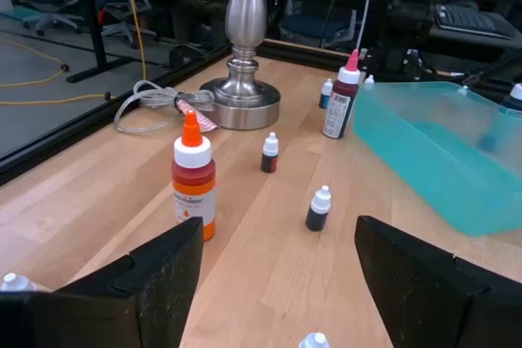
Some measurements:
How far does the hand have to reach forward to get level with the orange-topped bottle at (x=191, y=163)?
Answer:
Around 0.125 meters to go.
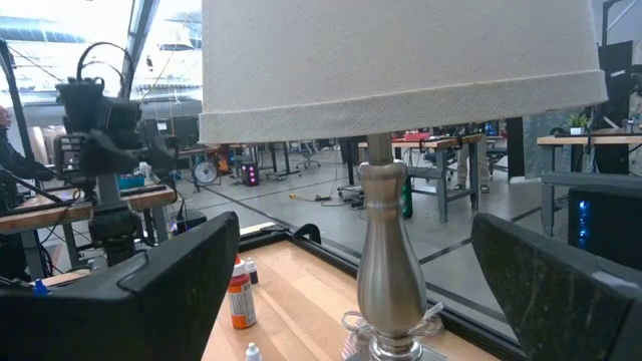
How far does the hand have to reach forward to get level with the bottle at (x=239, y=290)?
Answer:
Around 0.285 meters to go.
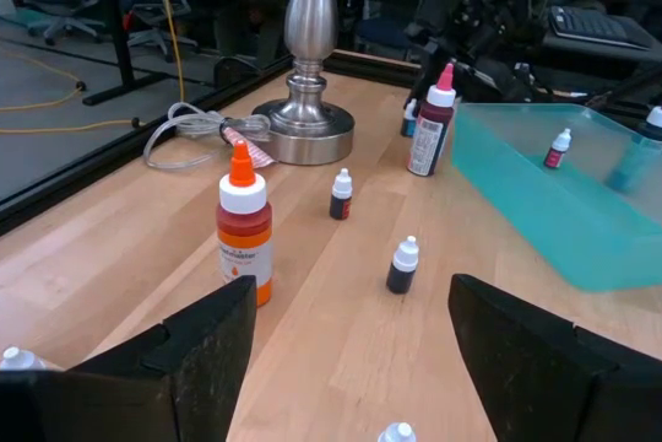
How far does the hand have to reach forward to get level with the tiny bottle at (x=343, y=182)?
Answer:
Around 0.253 meters to go.
